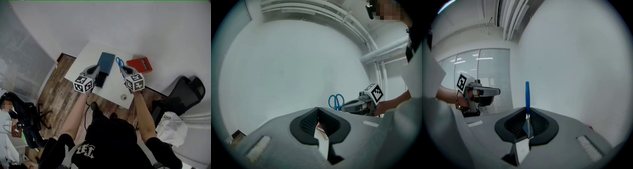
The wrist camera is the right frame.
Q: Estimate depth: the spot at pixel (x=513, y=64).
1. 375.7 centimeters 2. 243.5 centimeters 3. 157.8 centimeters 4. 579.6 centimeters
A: 3
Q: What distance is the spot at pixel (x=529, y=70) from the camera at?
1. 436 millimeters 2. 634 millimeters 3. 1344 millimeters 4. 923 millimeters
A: 4
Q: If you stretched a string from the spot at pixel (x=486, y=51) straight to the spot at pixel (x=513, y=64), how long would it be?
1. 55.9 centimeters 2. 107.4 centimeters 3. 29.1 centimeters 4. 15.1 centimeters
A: 2
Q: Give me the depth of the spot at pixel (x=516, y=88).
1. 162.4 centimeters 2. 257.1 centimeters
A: 1
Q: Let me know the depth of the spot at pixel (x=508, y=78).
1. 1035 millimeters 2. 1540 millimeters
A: 2
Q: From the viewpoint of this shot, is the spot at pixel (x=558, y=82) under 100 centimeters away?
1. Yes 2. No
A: 1
